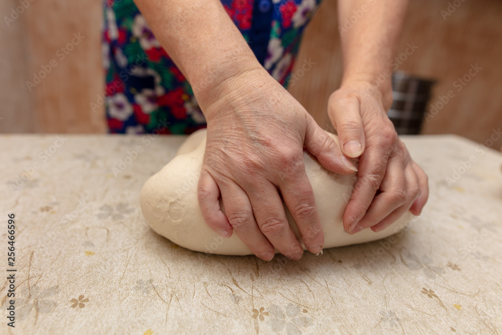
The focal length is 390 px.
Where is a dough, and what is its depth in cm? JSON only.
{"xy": [198, 236], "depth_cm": 39.5}
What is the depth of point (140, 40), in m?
0.582
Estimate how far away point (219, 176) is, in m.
0.365
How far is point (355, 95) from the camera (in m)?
0.437
